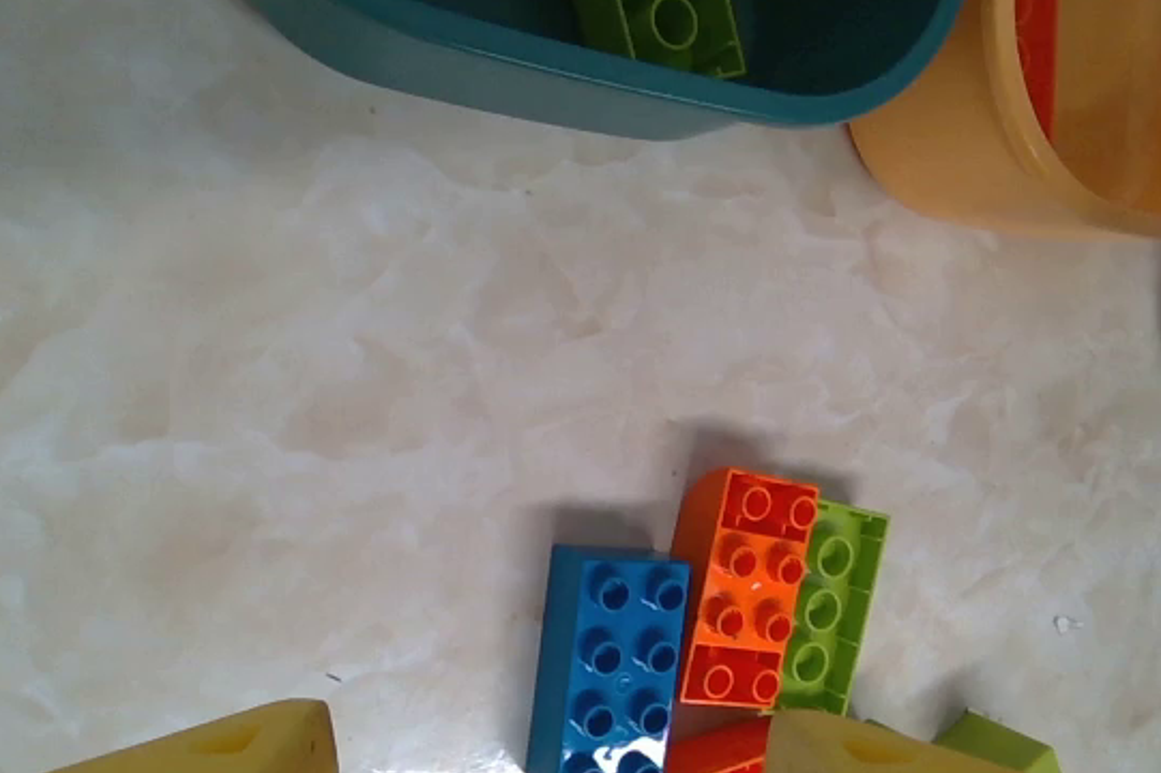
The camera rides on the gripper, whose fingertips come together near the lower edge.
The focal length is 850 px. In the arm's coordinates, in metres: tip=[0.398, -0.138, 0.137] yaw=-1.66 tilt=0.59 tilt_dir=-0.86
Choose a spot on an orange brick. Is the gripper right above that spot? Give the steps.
Orange brick: at (747, 587)
Where the gripper would land: (340, 563)
Gap right in the picture ~ 0.104 m
Gap up in the picture ~ -0.011 m
Picture right, in the arm's axes = (cos(yaw), sin(yaw)) = (cos(-1.66), sin(-1.66)) = (-0.089, -0.996)
Picture up, in the arm's axes = (-sin(yaw), cos(yaw)) = (0.996, -0.089)
Move = gap right * picture right + gap up * picture up = 0.104 * (-0.089, -0.996) + (-0.011) * (0.996, -0.089) = (-0.020, -0.103) m
New position = tip + move = (0.398, -0.138) + (-0.020, -0.103) = (0.378, -0.241) m
Length of the move = sqrt((-0.020)**2 + (-0.103)**2) = 0.105 m
Lined up (within 0.02 m)? 0.105 >= 0.02, so no
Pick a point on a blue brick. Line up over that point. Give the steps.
Blue brick: at (608, 673)
Where the gripper would land: (340, 563)
Gap right in the picture ~ 0.060 m
Gap up in the picture ~ -0.028 m
Picture right, in the arm's axes = (cos(yaw), sin(yaw)) = (cos(-1.66), sin(-1.66)) = (-0.089, -0.996)
Picture up, in the arm's axes = (-sin(yaw), cos(yaw)) = (0.996, -0.089)
Move = gap right * picture right + gap up * picture up = 0.060 * (-0.089, -0.996) + (-0.028) * (0.996, -0.089) = (-0.033, -0.057) m
New position = tip + move = (0.398, -0.138) + (-0.033, -0.057) = (0.365, -0.195) m
Length of the move = sqrt((-0.033)**2 + (-0.057)**2) = 0.066 m
Lined up before moving (within 0.02 m)? 0.066 >= 0.02, so no
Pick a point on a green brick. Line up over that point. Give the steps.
Green brick: at (833, 608)
Where the gripper would land: (340, 563)
Gap right in the picture ~ 0.142 m
Gap up in the picture ~ -0.022 m
Picture right, in the arm's axes = (cos(yaw), sin(yaw)) = (cos(-1.66), sin(-1.66)) = (-0.089, -0.996)
Picture up, in the arm's axes = (-sin(yaw), cos(yaw)) = (0.996, -0.089)
Move = gap right * picture right + gap up * picture up = 0.142 * (-0.089, -0.996) + (-0.022) * (0.996, -0.089) = (-0.035, -0.139) m
New position = tip + move = (0.398, -0.138) + (-0.035, -0.139) = (0.363, -0.277) m
Length of the move = sqrt((-0.035)**2 + (-0.139)**2) = 0.143 m
Lined up before moving (within 0.02 m)? 0.143 >= 0.02, so no
